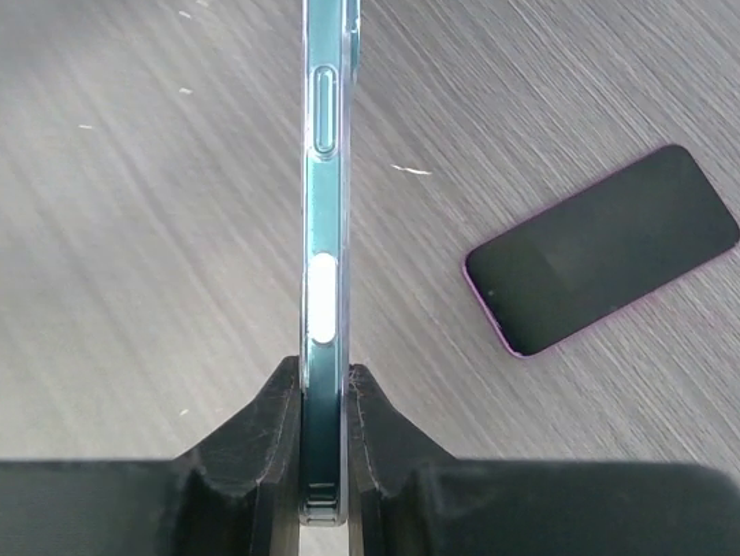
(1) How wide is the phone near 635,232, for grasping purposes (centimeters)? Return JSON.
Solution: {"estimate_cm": 6.7}
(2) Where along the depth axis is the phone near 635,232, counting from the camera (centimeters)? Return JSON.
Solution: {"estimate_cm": 29.8}
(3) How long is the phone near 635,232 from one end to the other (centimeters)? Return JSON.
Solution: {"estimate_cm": 14.4}
